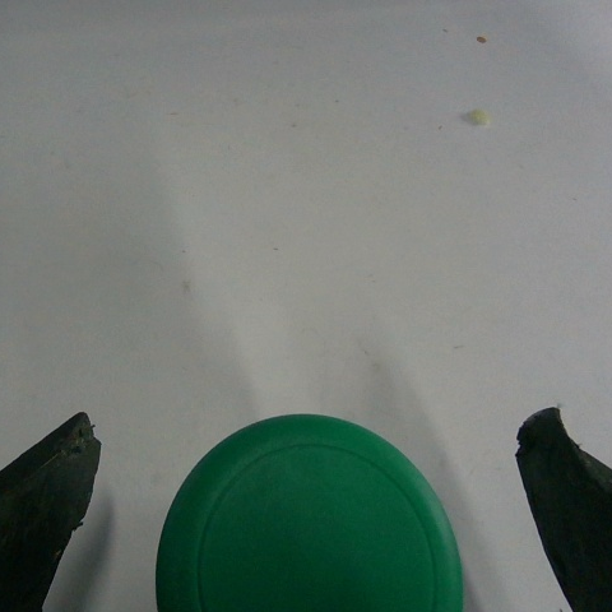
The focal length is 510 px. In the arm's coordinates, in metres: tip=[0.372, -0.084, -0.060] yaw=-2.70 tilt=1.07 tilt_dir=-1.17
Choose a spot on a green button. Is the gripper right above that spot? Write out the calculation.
Green button: at (310, 517)
Going straight down, the gripper lands at: (280, 483)
Error right in the image: about -0.004 m
Error up in the image: about -0.020 m
Image right, in the arm's axes = (cos(yaw), sin(yaw)) = (cos(-2.70), sin(-2.70)) = (-0.904, -0.427)
Image up, in the arm's axes = (-sin(yaw), cos(yaw)) = (0.427, -0.904)
Move = error right * image right + error up * image up = -0.004 * (-0.904, -0.427) + (-0.020) * (0.427, -0.904) = (-0.005, 0.020) m
New position = tip + move = (0.372, -0.084) + (-0.005, 0.020) = (0.367, -0.064) m
Distance to move = sqrt((-0.005)^2 + 0.020^2) = 0.021 m
Lined up (within 0.02 m)? 0.021 >= 0.02, so no
